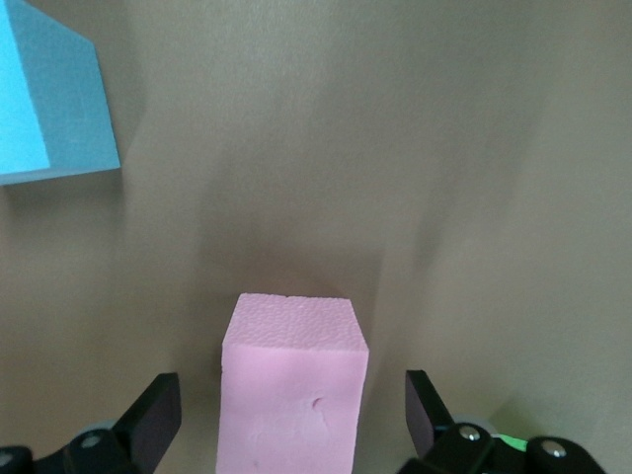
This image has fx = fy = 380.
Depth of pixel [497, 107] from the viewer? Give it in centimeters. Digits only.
19.7
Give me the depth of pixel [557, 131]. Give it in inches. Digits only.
8.0
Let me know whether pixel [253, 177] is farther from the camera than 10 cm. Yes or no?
Yes.
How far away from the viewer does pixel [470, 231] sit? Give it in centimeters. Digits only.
21.0
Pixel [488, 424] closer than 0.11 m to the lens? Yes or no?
No.
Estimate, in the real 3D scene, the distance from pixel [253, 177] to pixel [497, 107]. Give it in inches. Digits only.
5.2
